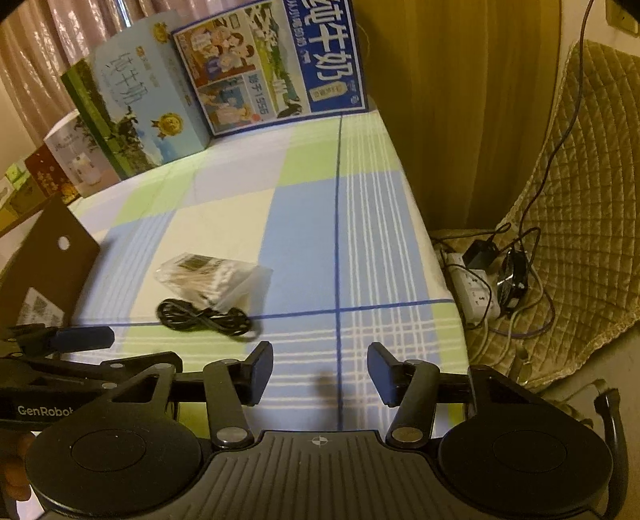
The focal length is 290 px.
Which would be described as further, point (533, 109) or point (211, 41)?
point (533, 109)

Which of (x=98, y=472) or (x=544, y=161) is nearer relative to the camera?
(x=98, y=472)

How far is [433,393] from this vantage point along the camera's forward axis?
0.076 meters

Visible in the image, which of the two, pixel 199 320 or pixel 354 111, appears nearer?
pixel 199 320

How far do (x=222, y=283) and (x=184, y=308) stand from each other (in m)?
0.044

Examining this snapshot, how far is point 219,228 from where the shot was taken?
0.330m

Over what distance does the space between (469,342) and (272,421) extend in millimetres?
447

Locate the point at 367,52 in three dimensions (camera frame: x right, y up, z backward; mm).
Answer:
(88, 413, -431)

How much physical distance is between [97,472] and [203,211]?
36.0 centimetres

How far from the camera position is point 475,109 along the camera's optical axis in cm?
51.0

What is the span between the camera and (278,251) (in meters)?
0.289

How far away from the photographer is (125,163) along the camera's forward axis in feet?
1.516

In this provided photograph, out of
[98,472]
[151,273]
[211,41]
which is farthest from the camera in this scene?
[211,41]

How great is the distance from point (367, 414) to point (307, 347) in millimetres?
68

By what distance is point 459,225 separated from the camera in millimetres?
785

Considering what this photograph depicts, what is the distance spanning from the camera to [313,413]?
0.193m

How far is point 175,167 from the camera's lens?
459mm

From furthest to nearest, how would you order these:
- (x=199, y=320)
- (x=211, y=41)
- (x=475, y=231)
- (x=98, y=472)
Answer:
(x=475, y=231) → (x=211, y=41) → (x=199, y=320) → (x=98, y=472)

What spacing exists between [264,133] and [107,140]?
1.005 feet

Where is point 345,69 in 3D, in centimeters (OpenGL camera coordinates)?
(4.1, 31.8, -37.7)

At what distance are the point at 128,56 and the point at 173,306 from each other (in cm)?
40.7

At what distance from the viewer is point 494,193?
0.692 meters

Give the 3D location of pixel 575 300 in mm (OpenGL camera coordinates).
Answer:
(524, -47, -445)
